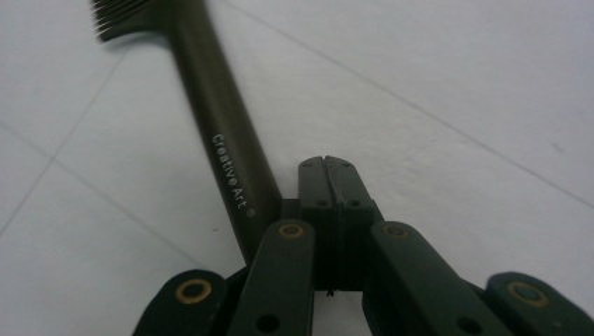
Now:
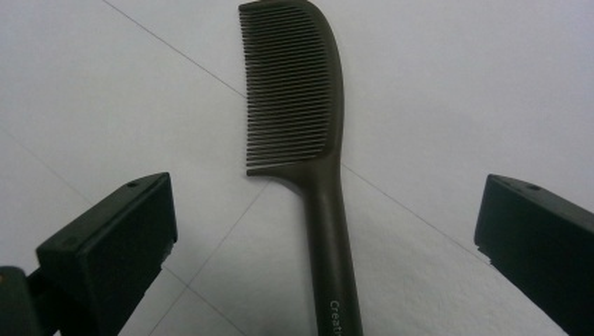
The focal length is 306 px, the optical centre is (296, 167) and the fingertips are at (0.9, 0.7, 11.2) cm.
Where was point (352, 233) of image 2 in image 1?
[242, 74]
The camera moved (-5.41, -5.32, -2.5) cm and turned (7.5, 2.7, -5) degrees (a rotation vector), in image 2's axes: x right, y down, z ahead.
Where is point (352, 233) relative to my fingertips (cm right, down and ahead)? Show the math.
In image 1: (242, 74)
Lens distortion: small
Corrected for the turn = (242, 74) rotated by (-7.5, -2.7, 5) degrees = (235, 111)
Parallax in y = 111 - 233 = -122 px
Pixels from centre = 111 - 167 = -56 px
Depth = (focal length * move down - pixels from centre * move ahead) / parallax = (306 * (-5.32) - (-56) * (-2.5)) / (-122) = (-1627.92 - 140) / (-122) = -1767.92 / (-122) = 14.5 cm
Right of the camera = (x - centre x) * depth / focal length = (352 - 296) * 14.5 / 306 = 2.7 cm
Down from the camera = (y - centre y) * depth / focal length = (233 - 167) * 14.5 / 306 = 3.1 cm
From the fingertips = (right, down, depth) - fingertips = (2.7, 3.1, 14.5) - (0.9, 0.7, 11.2) = (1.8, 2.4, 3.3) cm
Between the fingers? no
